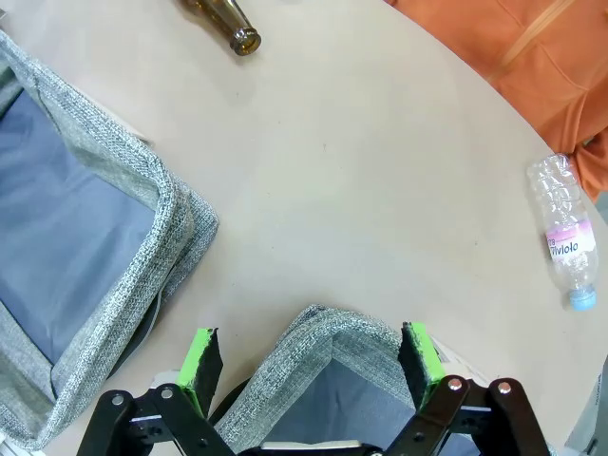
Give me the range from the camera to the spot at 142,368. Close to 23.5 cm.
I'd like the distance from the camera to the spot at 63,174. Close to 24.1 cm.
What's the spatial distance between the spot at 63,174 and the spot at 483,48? Around 45.5 cm, point to point.
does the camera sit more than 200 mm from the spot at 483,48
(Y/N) Y
